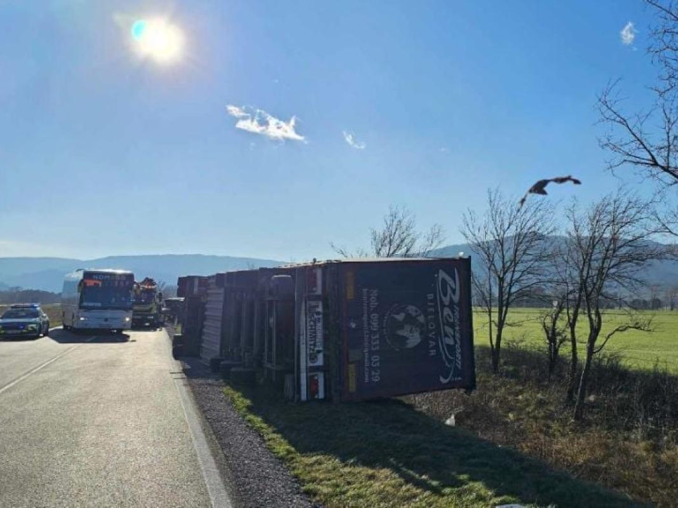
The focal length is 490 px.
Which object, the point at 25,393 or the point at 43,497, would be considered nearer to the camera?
the point at 43,497

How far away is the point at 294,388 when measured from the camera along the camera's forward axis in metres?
9.74

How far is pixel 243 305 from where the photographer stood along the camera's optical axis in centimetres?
1363

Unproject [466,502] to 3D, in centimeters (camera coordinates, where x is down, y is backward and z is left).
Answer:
(240, -474, -123)

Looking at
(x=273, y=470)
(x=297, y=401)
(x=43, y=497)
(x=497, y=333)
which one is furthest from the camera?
(x=497, y=333)

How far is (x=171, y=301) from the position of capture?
141ft

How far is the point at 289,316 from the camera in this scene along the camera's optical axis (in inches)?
434

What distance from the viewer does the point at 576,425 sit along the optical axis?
15.1 m

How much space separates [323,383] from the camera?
9.39 m

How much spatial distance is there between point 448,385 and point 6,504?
292 inches

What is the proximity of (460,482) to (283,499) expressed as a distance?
188cm

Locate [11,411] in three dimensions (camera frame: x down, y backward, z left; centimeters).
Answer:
(289, -914, 600)

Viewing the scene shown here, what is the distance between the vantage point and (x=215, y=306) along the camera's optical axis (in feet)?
58.1

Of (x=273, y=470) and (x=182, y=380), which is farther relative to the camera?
(x=182, y=380)

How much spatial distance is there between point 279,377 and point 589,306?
34.0 feet

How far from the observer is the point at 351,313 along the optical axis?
30.0ft

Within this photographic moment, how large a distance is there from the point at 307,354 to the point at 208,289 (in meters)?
10.6

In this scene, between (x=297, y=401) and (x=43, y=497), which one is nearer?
(x=43, y=497)

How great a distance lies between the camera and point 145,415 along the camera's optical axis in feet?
29.2

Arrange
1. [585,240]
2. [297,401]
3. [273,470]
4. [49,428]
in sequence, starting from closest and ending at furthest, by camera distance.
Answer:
1. [273,470]
2. [49,428]
3. [297,401]
4. [585,240]

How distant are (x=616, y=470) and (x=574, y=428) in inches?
301

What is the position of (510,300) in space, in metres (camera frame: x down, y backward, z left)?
(1.96, -20.77, -7.26)

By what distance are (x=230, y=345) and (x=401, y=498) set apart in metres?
10.6
